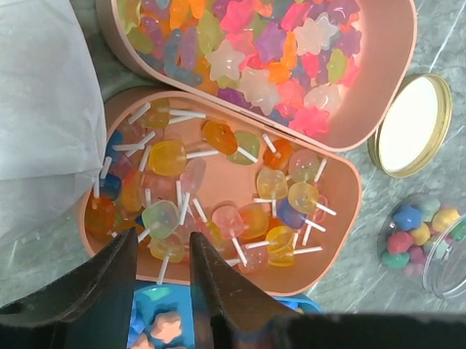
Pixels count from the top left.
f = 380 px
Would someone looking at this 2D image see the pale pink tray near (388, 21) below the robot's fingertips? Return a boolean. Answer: False.
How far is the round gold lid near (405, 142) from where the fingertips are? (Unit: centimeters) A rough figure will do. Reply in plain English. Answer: Straight-line range from the fingertips to the round gold lid near (405, 142): 28 centimeters.
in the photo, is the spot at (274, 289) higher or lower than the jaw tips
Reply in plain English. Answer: The spot at (274, 289) is lower in the photo.
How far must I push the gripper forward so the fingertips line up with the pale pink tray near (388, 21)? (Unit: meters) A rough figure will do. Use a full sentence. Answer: For the fingertips to be even with the pale pink tray near (388, 21), the arm must advance 0.16 meters.
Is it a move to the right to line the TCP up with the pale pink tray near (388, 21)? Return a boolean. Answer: True
